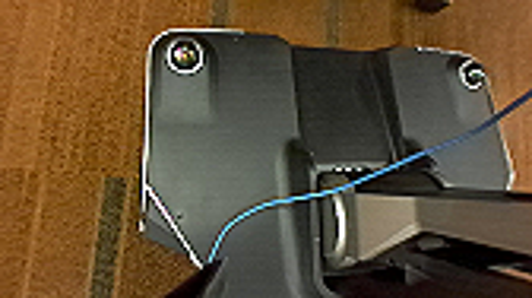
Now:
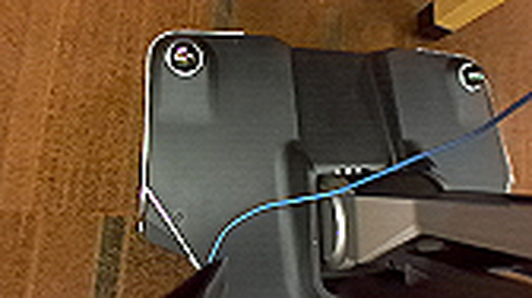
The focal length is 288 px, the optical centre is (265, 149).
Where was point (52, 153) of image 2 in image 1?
[54, 115]
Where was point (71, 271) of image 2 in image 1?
[73, 229]
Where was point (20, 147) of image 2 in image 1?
[23, 107]
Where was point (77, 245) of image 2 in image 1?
[80, 204]
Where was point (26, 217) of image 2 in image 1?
[29, 175]
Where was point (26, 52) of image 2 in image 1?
[29, 15]
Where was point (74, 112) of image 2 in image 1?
[76, 75]
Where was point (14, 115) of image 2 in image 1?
[17, 76]
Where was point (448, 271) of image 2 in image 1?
on the gripper
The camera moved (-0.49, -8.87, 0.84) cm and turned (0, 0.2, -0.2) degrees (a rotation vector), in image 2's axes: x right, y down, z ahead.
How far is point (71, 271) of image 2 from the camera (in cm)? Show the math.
In image 1: (73, 229)
Lens distortion: small
With the camera's turn undone = (73, 229) rotated by (0, -0.2, 0.2) degrees = (71, 229)
Shift in y = 229 − 271 = -42 px
Pixels from centre = 229 − 149 = 80 px
Depth = (focal length × move down − pixels from centre × move ahead) / shift = (288 × (-8.87) − 80 × 0.84) / (-42) = (-2554.56 − 67.2) / (-42) = -2621.76 / (-42) = 62.4 cm
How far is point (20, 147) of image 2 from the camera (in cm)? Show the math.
In image 1: (23, 107)
Lens distortion: small
With the camera's turn undone = (23, 107) rotated by (0, -0.2, 0.2) degrees = (21, 106)
Shift in y = 106 − 147 = -41 px
Pixels from centre = 106 − 149 = -43 px
Depth = (focal length × move down − pixels from centre × move ahead) / shift = (288 × (-8.87) − (-43) × 0.84) / (-41) = (-2554.56 − (-36.12)) / (-41) = -2518.44 / (-41) = 61.4 cm
